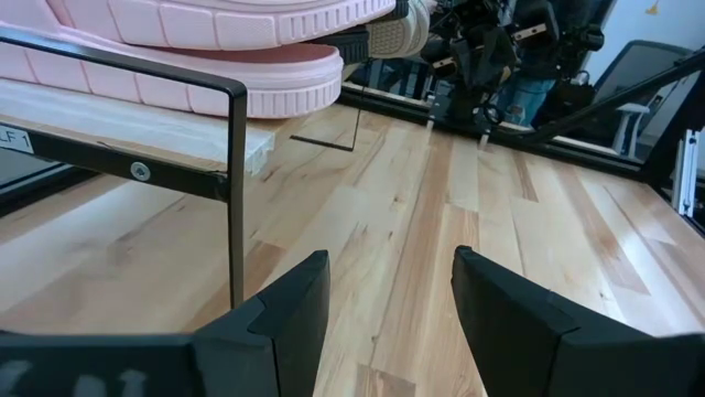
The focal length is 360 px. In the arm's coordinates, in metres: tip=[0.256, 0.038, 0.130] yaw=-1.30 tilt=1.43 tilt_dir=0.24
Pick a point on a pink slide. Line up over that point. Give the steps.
Pink slide: pixel (290, 73)
Spot straight below the gripper: below the image
Gap right in the image: about -0.051 m
Gap up in the image: about 0.102 m
Image right, in the arm's axes = (cos(yaw), sin(yaw)) = (cos(-1.30), sin(-1.30)) = (0.267, -0.964)
Image up, in the arm's axes = (-sin(yaw), cos(yaw)) = (0.964, 0.267)
Move = gap right * image right + gap up * image up = -0.051 * (0.267, -0.964) + 0.102 * (0.964, 0.267) = (0.085, 0.076) m
Goal = tip + move = (0.256, 0.038) + (0.085, 0.076) = (0.341, 0.114) m
Distance to move = sqrt(0.085^2 + 0.076^2) = 0.114 m
Lined up to begin with (within 0.02 m)? 0.114 >= 0.02, so no
